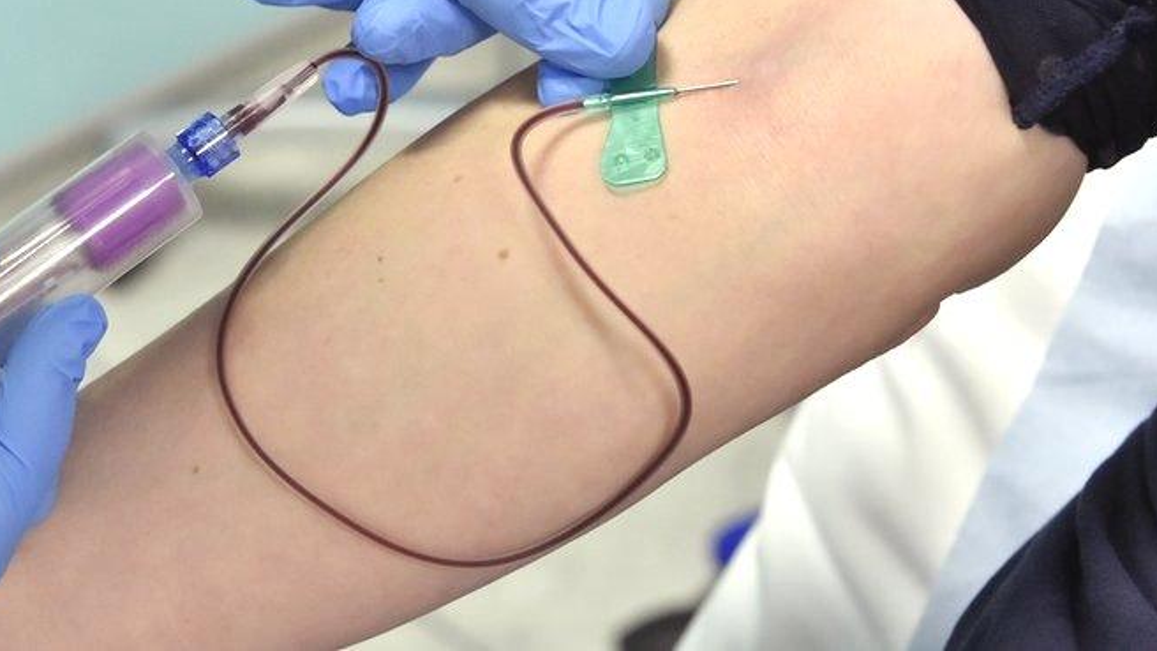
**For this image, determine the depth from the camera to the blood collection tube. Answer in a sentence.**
The depth is 13.0 inches.

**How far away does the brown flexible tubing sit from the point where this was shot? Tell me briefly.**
About 12.2 inches from the camera.

